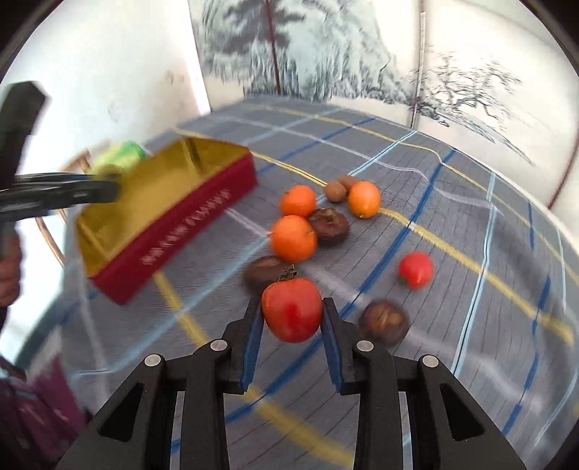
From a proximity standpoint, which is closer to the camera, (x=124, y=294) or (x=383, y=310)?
(x=383, y=310)

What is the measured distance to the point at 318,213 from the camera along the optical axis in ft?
0.690

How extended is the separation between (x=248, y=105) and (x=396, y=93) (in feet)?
1.467

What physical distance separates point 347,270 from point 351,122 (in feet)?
1.276

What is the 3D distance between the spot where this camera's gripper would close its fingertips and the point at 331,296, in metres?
0.059

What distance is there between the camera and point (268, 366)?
0.472 ft

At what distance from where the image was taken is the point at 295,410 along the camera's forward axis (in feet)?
0.393

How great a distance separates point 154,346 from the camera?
15.4 centimetres

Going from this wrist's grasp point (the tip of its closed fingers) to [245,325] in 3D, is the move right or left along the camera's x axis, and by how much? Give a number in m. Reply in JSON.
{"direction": "left", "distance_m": 0.021}

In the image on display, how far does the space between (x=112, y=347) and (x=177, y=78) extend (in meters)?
1.232

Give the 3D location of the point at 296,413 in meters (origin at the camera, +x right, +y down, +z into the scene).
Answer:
(0.004, 0.114, 0.118)

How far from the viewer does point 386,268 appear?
19.0 cm

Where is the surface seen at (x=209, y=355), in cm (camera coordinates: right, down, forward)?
(-2.9, 4.0, 6.9)

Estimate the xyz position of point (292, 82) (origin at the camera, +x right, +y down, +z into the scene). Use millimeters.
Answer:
(6, -581, 644)

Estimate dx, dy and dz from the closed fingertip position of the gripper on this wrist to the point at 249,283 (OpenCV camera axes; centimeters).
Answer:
(-3.2, -0.7, 3.8)

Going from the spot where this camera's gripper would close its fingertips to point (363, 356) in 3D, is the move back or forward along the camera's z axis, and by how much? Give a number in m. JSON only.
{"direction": "back", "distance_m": 0.059}

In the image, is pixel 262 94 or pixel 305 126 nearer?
pixel 305 126

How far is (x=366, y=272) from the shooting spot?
0.190 metres

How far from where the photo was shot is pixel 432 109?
1.440ft

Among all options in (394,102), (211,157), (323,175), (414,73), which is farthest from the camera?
(394,102)

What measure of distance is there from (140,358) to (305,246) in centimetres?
18.0

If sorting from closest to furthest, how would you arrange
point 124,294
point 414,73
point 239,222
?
point 124,294, point 239,222, point 414,73

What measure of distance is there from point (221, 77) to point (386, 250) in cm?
105.4

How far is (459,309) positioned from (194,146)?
430 millimetres

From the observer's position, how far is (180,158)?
337 mm

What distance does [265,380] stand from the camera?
0.136 meters

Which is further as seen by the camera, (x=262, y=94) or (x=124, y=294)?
(x=262, y=94)
